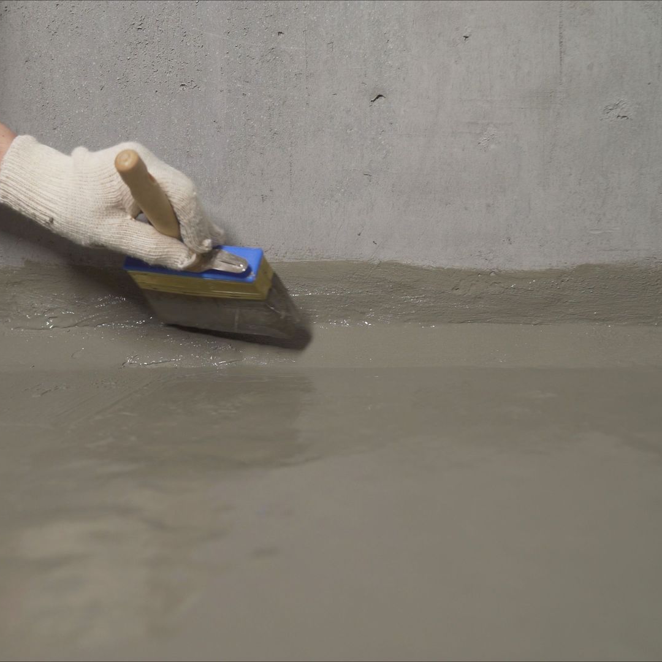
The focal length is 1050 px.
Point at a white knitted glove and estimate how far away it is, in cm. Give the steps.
Pixel: (103, 201)
Opposite edges: (2, 166), (219, 241)
Span in pixels = sqrt((219 - 2)^2 + (241 - 166)^2) = 230 px
Physical span ≈ 17.0 cm
Depth = focal length * physical span / span in pixels = 1050 * 17.0 / 230 = 77.6 cm
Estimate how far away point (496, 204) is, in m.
0.870
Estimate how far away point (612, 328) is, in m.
0.874
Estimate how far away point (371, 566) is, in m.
0.559
